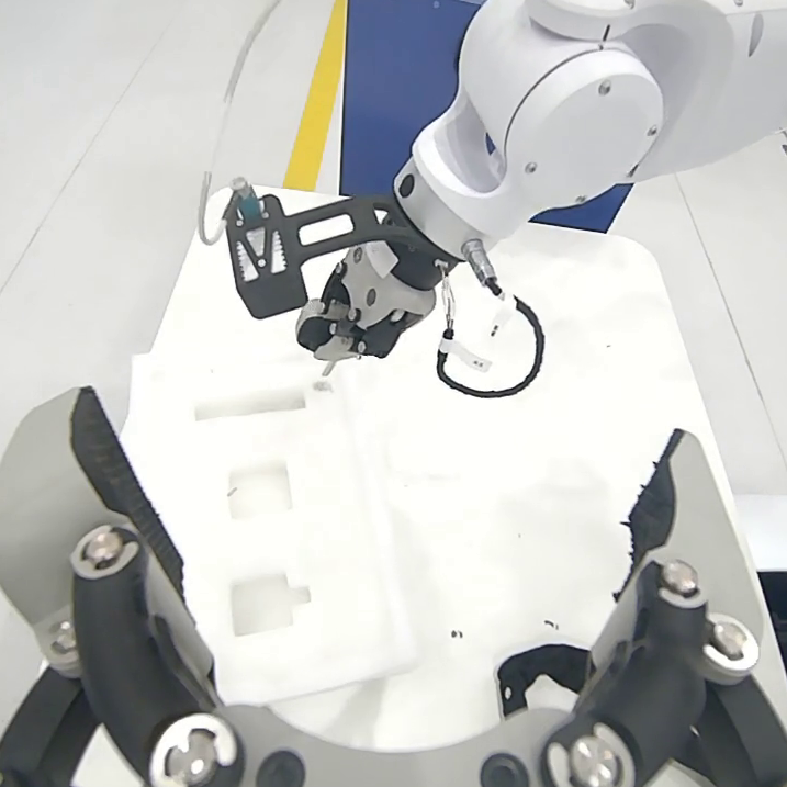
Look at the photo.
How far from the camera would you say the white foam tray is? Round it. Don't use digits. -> forty-four centimetres
